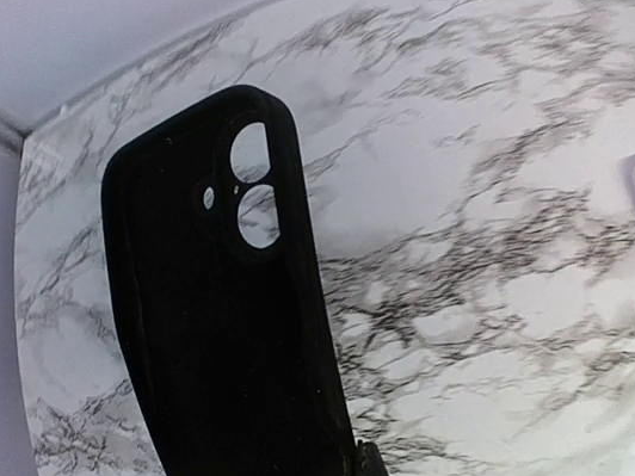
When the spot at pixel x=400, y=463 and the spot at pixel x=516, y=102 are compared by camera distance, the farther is the spot at pixel x=516, y=102.
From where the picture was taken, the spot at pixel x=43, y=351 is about 12.0 inches away.
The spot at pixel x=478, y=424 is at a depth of 8.2 inches.
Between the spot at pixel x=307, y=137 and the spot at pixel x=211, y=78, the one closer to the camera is the spot at pixel x=307, y=137.
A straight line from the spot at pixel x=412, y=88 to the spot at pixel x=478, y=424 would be 9.3 inches long.
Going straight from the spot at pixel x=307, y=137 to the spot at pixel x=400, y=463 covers 9.1 inches.
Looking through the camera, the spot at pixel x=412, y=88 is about 11.2 inches away.
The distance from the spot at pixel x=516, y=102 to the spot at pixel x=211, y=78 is 10.1 inches.
